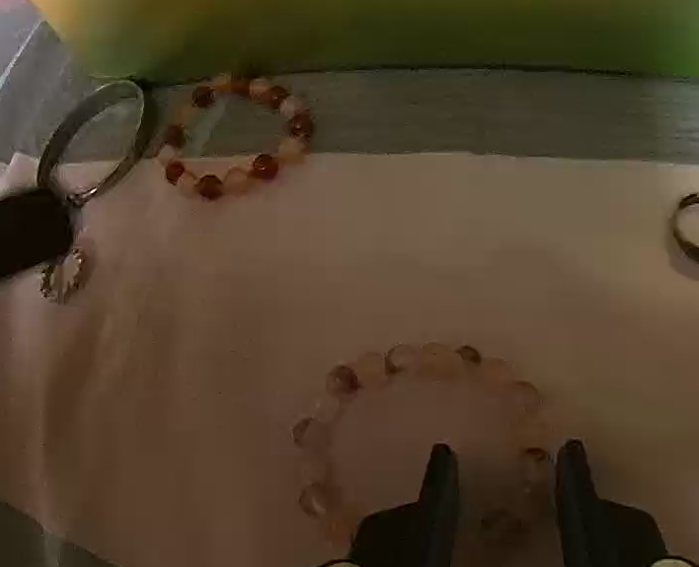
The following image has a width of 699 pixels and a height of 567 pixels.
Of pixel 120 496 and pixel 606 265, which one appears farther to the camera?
pixel 120 496

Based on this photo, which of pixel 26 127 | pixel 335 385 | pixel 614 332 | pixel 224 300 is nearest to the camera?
pixel 614 332

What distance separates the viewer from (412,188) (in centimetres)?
16.8

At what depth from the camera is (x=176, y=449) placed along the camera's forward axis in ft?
0.519

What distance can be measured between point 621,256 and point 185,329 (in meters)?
0.122

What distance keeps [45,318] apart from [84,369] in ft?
0.110

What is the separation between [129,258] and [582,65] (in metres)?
0.157

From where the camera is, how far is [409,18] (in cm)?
17.1

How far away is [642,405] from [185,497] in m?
0.117

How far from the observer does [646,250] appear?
135mm

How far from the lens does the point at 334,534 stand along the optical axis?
0.435 ft

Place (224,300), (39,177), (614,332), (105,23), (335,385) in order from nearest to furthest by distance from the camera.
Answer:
(614,332) < (335,385) < (224,300) < (105,23) < (39,177)

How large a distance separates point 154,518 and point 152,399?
3.4cm

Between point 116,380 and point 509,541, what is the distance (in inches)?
4.88

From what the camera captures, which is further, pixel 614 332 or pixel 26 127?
pixel 26 127

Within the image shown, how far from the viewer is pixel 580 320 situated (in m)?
0.134

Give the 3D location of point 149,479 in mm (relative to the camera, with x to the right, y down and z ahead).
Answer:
(-58, 52, 157)

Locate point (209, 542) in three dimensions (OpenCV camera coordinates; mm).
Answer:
(-38, 64, 142)

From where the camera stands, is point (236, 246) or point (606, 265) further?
point (236, 246)

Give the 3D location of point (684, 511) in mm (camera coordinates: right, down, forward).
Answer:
(68, 48, 106)

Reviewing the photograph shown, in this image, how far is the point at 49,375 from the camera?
0.621 ft

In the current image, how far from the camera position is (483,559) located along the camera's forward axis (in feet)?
0.386

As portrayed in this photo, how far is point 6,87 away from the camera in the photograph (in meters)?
0.308
